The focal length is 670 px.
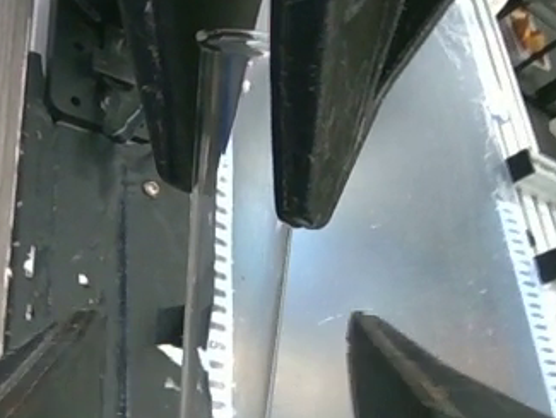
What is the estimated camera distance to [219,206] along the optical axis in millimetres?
122

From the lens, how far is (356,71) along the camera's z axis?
0.113m

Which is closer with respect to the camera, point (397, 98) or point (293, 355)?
point (293, 355)

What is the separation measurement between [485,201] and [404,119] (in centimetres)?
11.6

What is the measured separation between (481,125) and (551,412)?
303 millimetres

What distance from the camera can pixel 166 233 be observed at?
15.17 inches

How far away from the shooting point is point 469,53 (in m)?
0.793

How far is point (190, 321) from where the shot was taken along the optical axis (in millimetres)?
133

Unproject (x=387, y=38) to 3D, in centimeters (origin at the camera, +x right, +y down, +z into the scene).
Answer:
(2.0, -3.1, 12.4)

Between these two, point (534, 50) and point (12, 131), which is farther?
point (534, 50)

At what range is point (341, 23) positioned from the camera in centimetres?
10.1

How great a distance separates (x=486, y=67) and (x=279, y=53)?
760mm

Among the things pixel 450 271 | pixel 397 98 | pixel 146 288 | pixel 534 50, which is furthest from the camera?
pixel 534 50

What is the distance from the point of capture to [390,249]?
0.524m

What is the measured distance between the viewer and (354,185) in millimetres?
529

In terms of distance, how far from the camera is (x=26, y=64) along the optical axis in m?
0.374

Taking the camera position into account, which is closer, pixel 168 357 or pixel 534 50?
pixel 168 357

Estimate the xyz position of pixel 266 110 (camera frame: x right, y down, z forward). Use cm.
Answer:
(-0.2, -1.7, 11.9)

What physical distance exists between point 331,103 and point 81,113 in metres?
0.296

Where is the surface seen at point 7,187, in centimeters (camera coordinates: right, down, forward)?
(-13.7, -1.1, 33.2)

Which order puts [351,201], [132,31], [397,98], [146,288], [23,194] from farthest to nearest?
[397,98]
[351,201]
[146,288]
[23,194]
[132,31]

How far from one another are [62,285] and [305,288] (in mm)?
169

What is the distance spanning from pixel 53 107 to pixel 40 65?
3.1cm
